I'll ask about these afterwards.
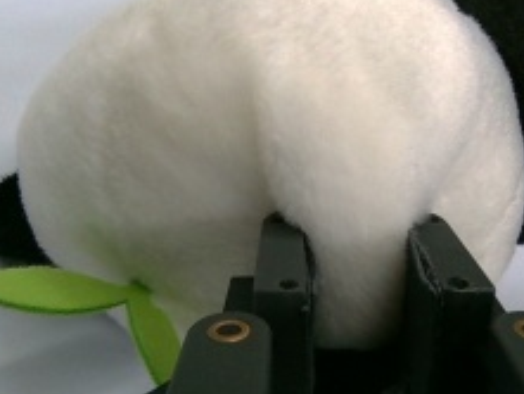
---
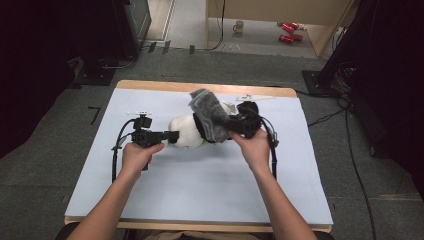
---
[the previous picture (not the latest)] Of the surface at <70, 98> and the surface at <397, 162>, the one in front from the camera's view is the surface at <397, 162>.
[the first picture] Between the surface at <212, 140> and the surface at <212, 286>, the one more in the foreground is the surface at <212, 140>.
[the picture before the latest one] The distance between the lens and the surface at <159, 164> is 102 mm.
